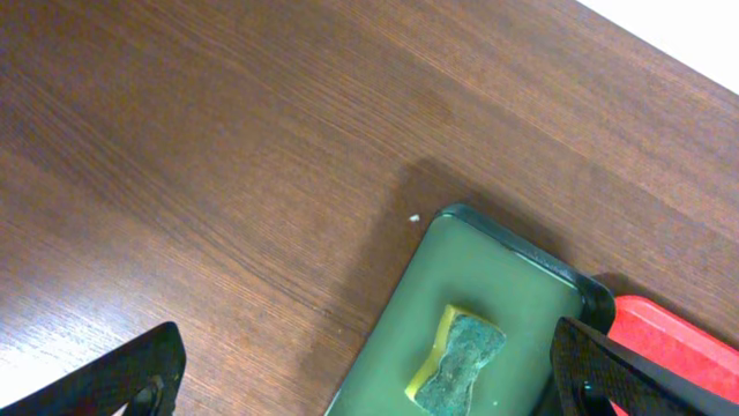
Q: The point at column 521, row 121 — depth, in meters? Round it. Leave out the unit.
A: 0.38
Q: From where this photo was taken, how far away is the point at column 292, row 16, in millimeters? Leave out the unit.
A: 377
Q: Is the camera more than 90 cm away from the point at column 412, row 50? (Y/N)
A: N
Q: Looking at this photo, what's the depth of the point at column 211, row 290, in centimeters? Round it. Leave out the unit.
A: 35
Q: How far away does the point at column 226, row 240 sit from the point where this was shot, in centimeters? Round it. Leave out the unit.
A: 35
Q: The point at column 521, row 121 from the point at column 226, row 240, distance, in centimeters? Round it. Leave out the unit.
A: 32
